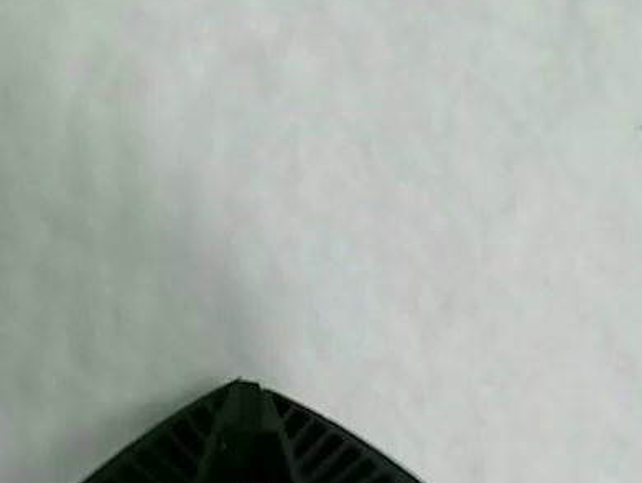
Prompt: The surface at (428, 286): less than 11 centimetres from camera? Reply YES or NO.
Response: NO

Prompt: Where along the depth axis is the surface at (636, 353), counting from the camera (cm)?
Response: around 13.8 centimetres

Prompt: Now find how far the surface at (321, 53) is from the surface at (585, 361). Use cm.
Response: around 7.5 centimetres

